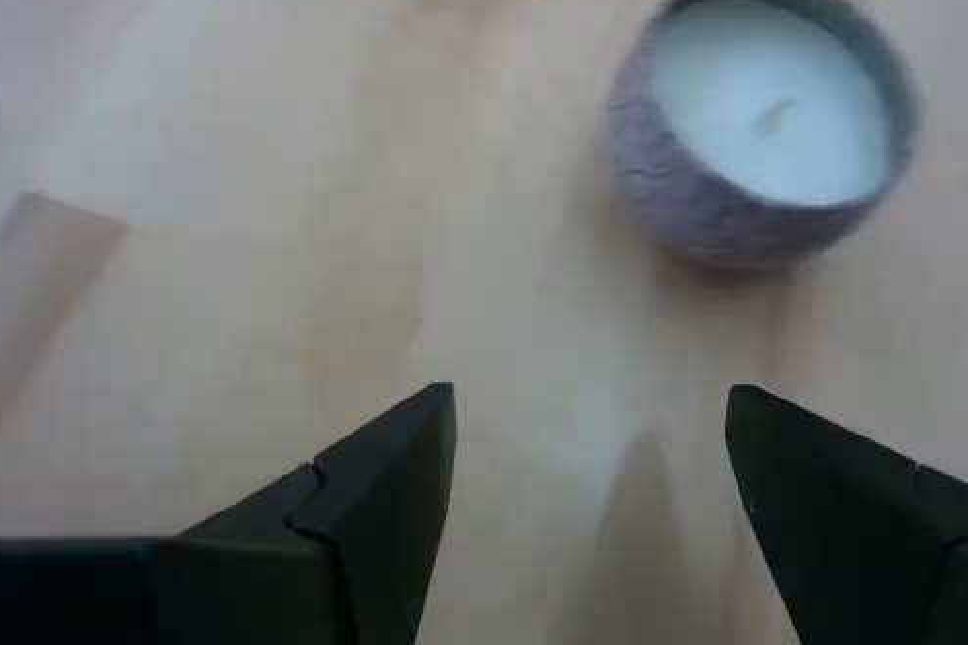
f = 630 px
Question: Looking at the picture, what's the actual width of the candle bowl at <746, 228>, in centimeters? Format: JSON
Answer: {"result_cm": 6}

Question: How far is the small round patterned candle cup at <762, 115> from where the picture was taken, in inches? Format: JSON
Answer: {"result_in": 5}

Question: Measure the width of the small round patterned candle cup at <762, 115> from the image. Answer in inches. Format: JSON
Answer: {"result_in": 2}

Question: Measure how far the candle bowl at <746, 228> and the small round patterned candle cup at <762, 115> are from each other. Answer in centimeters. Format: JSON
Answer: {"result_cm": 2}

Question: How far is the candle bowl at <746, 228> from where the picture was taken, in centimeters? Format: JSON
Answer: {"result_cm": 12}

